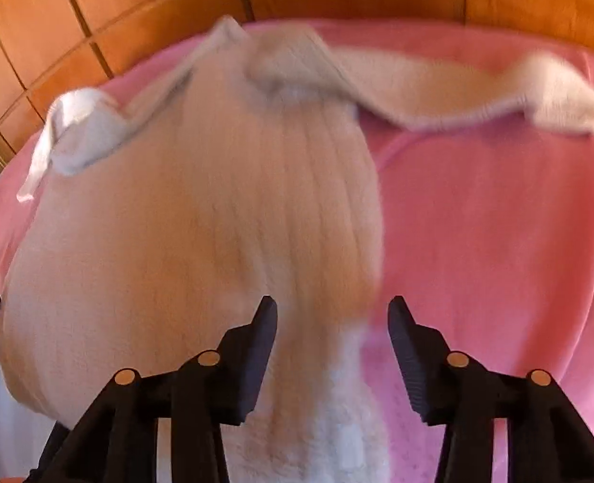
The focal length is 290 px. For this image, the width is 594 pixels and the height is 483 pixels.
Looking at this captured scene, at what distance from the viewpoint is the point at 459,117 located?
0.667 ft

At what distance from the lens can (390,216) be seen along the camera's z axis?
0.178 meters

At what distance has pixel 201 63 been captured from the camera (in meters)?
0.287

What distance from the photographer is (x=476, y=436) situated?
0.146 feet

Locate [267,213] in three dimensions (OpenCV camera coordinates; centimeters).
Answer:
(-1.8, -1.7, 18.2)

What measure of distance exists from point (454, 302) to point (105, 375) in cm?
22.3

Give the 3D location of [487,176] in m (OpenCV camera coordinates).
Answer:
(0.135, -0.046, 0.176)

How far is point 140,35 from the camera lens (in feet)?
1.601

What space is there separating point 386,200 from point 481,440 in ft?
0.522

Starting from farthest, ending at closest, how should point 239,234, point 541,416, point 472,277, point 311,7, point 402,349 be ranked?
point 311,7 > point 239,234 > point 472,277 > point 402,349 > point 541,416

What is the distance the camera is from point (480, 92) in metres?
0.221

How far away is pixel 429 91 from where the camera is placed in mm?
230

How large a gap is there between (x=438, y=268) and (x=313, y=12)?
1.794ft

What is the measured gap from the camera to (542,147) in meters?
0.176

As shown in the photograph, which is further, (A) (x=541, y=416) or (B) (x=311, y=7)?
(B) (x=311, y=7)

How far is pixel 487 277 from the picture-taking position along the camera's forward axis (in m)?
0.145

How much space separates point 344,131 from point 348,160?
0.032 m

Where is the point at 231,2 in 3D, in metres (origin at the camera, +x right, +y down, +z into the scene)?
(-0.149, -0.471, 0.437)

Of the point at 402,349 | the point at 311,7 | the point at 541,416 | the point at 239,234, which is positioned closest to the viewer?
the point at 541,416

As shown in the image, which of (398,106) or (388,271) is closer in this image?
(388,271)

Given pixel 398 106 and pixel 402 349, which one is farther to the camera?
pixel 398 106

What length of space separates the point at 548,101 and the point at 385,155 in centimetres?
19.0

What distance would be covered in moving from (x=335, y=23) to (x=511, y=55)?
30.2cm
